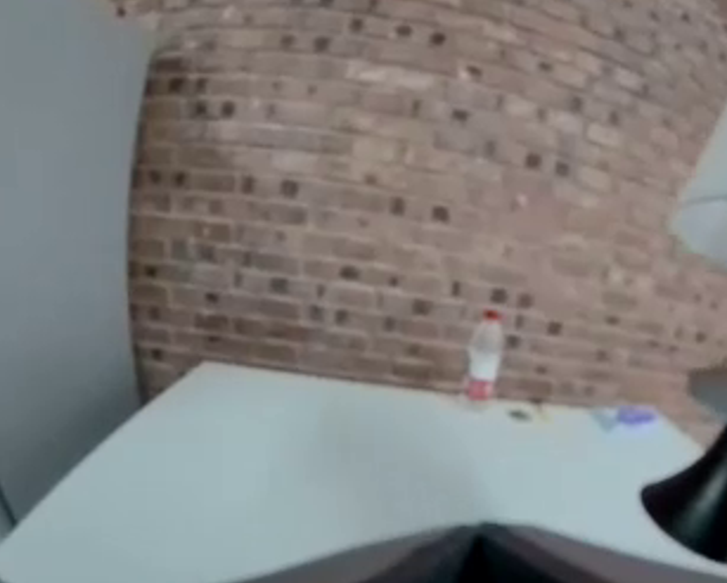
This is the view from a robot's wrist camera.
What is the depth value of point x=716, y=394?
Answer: 143 millimetres
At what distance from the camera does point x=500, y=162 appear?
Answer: 800 millimetres
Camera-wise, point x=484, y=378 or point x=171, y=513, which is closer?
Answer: point x=171, y=513
